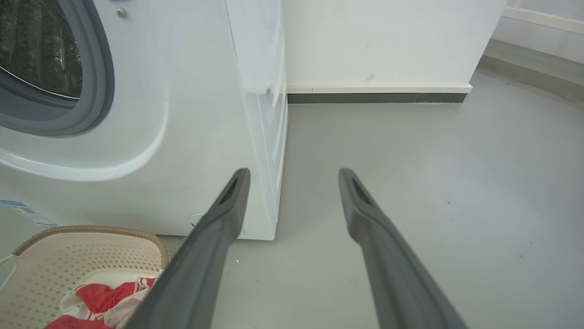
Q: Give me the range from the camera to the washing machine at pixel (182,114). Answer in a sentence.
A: I'd say 253 mm.
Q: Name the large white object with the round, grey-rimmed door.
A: A front-loading washing machine
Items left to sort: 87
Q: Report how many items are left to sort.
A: There are 87 items left to sort.
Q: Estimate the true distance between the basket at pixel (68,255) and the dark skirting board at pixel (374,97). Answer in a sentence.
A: They're about 985 mm apart.
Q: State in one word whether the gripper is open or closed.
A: Open
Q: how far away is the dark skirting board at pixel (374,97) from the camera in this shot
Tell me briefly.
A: Looks like 863 mm.
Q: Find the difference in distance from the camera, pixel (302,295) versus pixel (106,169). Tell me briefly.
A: Close to 80 mm.
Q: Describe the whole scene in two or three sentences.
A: A white front-loading washing machine stands on a smooth pale grey floor, with a beige basket holding red and white fabric in front of it. A white wall with a dark strip along its base is in the background. Two dark gripper fingers reach in from the bottom of the view.
